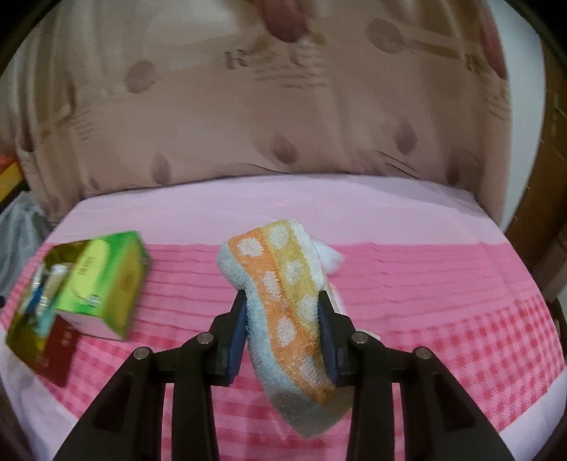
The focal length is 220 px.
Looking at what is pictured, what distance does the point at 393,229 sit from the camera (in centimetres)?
32.1

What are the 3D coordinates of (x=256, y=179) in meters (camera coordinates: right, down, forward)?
(-0.056, -0.131, 0.457)

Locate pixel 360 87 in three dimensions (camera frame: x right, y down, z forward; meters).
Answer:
(0.149, -0.288, 0.319)

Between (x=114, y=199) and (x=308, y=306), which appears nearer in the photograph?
(x=308, y=306)

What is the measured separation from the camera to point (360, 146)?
40.2cm

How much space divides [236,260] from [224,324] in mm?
45

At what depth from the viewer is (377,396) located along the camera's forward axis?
1.87 inches

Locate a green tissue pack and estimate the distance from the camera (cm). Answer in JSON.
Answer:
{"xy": [106, 280], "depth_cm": 18.7}

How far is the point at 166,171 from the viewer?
43.9cm

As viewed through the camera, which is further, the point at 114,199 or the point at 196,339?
the point at 114,199

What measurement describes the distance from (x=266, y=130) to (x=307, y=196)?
5.99 inches

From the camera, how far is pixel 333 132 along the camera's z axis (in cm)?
37.1

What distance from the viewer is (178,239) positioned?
1.082 ft

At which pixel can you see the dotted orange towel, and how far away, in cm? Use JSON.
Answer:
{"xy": [284, 301], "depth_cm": 10.9}

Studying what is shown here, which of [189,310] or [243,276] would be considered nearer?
[243,276]

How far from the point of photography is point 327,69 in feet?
0.966

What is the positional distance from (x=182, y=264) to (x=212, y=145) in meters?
0.264

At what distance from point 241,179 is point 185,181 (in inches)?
5.36

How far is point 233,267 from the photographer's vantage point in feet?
0.402
